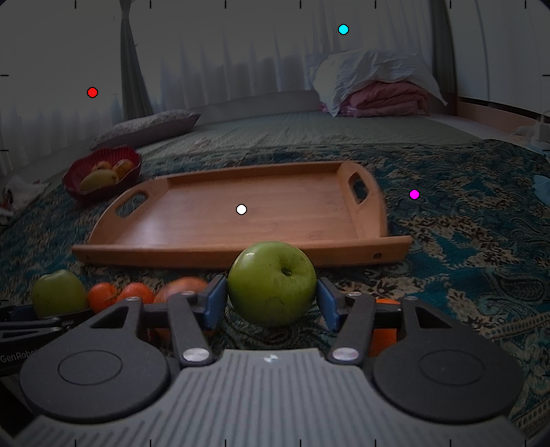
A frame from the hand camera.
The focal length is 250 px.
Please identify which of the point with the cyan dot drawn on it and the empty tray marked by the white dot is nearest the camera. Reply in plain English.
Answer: The empty tray marked by the white dot sits closer.
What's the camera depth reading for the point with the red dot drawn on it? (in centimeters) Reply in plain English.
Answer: I'd estimate 119.8 centimeters.
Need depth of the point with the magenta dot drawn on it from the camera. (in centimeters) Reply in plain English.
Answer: Looks like 31.9 centimeters.
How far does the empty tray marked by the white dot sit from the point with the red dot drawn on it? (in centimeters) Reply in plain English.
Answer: Somewhere around 161.9 centimeters.
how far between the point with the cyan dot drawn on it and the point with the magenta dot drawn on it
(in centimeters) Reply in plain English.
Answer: Around 155.3 centimeters.
